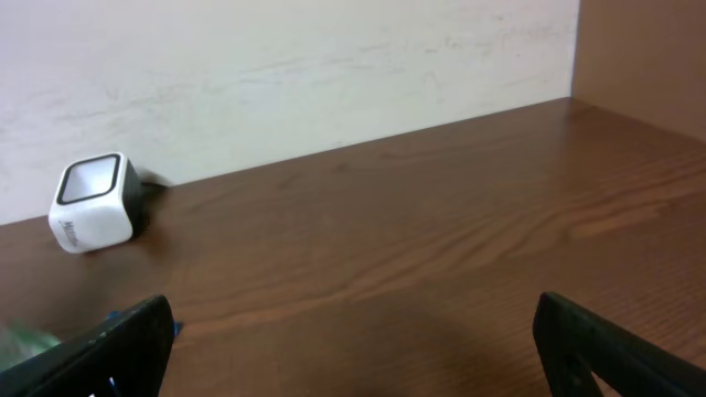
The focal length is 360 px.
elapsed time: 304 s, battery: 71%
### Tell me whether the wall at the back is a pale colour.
Yes, it is whitish.

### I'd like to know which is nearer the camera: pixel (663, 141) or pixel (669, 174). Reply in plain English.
Pixel (669, 174).

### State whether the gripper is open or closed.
The gripper is open.

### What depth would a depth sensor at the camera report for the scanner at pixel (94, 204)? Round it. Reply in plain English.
Roughly 44 centimeters from the viewpoint.

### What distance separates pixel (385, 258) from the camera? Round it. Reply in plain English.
Estimated at 36 centimeters.

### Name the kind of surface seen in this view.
A brown wood-grain tabletop.

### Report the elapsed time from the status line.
The elapsed time is 304 s.

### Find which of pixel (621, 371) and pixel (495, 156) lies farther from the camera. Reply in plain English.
It's pixel (495, 156).

